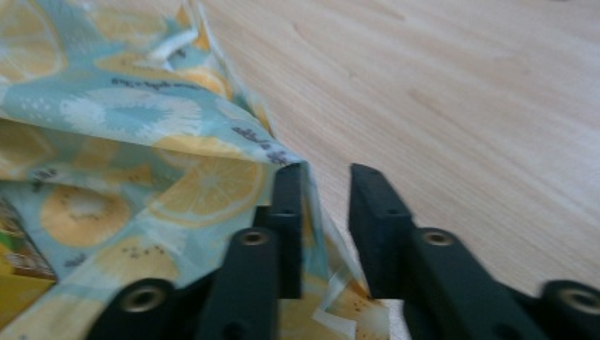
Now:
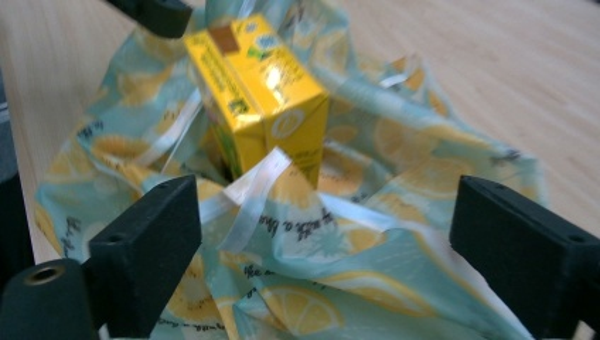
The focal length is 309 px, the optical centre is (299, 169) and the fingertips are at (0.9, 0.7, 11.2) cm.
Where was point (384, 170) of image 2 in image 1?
[142, 193]
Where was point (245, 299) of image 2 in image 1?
out of view
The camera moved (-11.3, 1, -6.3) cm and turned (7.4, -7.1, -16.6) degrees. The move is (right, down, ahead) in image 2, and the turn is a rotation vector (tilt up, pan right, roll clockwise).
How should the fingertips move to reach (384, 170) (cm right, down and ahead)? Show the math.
Same point in image 1: (142, 193)
Lens distortion: small
Corrected for the turn = (142, 193) rotated by (-7.4, 7.1, 16.6) degrees = (180, 192)
Disparity in x = 180 - 384 = -204 px
Pixels from centre = 180 - 299 = -119 px
Depth = (focal length * move right - pixels from centre * move ahead) / disparity = (309 * (-11.3) - (-119) * (-6.3)) / (-204) = (-3491.7 - 749.7) / (-204) = -4241.4 / (-204) = 20.8 cm
Right of the camera = (x - centre x) * depth / focal length = (384 - 299) * 20.8 / 309 = 5.7 cm
Down from the camera = (y - centre y) * depth / focal length = (170 - 169) * 20.8 / 309 = 0.1 cm
From the fingertips = (right, down, depth) - fingertips = (5.7, 0.1, 20.8) - (0.9, 0.7, 11.2) = (4.8, -0.6, 9.6) cm
Between the fingers? no
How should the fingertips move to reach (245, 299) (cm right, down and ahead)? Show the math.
Same point in image 1: out of view, so can't triangulate
Estimated depth ~ 13.2 cm
Right of the camera = (x - centre x) * depth / focal length = (245 - 299) * 13.2 / 309 = -2.3 cm
Down from the camera = (y - centre y) * depth / focal length = (299 - 169) * 13.2 / 309 = 5.6 cm
From the fingertips = (right, down, depth) - fingertips = (-2.3, 5.6, 13.2) - (0.9, 0.7, 11.2) = (-3.2, 4.9, 2.0) cm
Between the fingers? no
